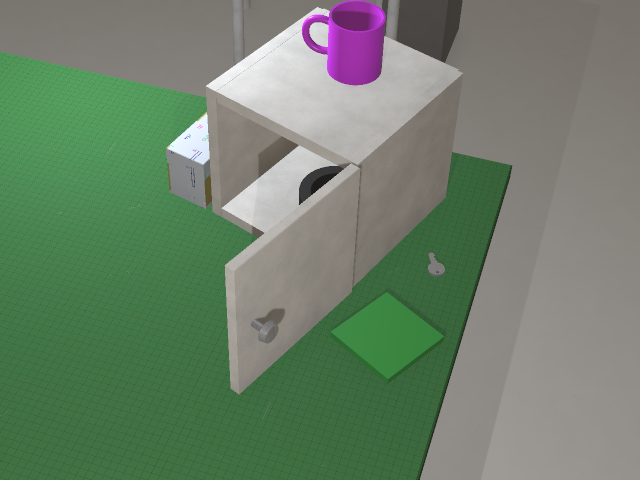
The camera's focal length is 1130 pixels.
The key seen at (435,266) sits 1.54 m from the camera.
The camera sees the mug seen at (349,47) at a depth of 1.42 m.
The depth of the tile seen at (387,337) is 1.44 m.
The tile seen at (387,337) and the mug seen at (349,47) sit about 0.37 m from each other.
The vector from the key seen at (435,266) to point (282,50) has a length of 0.36 m.
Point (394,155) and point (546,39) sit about 1.84 m from each other.
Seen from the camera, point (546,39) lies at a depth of 3.13 m.
